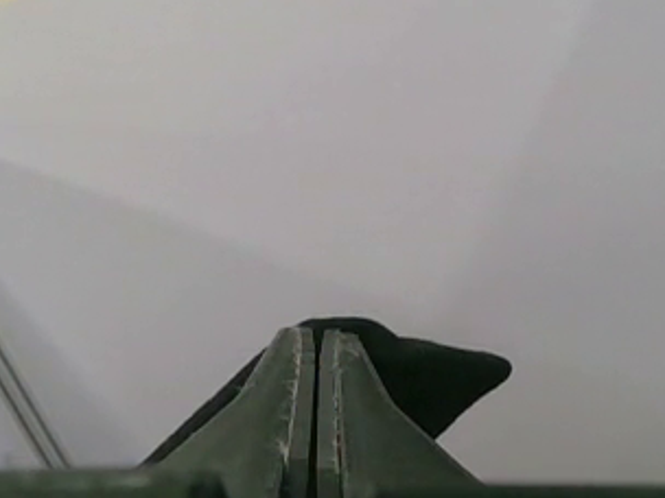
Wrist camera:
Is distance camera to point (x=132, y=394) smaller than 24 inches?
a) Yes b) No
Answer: b
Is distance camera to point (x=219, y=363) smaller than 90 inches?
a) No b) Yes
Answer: b
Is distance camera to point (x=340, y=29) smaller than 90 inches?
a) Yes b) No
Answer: a
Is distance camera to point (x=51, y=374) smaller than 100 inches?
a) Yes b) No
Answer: a
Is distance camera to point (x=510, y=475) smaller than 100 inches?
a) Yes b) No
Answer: a
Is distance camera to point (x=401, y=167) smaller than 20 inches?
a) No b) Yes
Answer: a
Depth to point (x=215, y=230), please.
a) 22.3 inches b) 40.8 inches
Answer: b
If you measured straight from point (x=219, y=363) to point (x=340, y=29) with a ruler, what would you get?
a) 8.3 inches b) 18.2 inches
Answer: b
